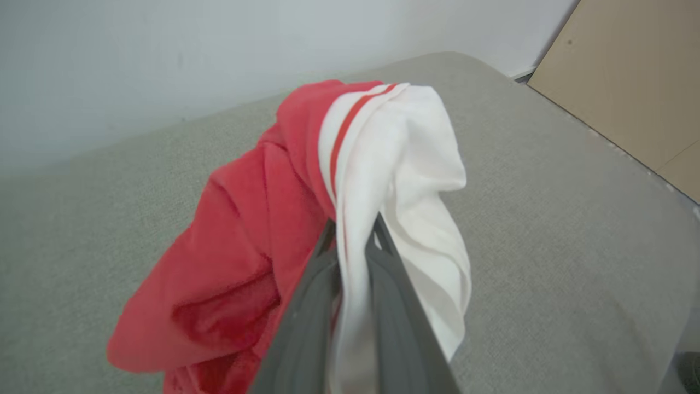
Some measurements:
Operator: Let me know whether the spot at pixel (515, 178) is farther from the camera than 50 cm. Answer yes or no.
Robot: No
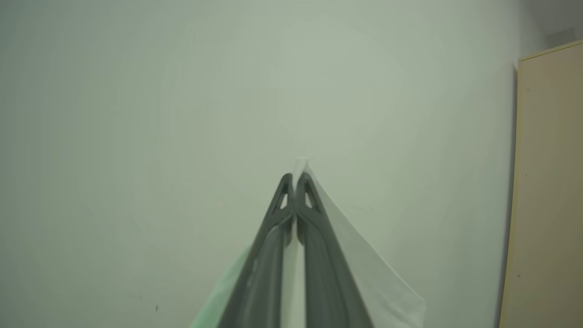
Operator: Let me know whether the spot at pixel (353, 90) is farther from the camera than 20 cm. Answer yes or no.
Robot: Yes
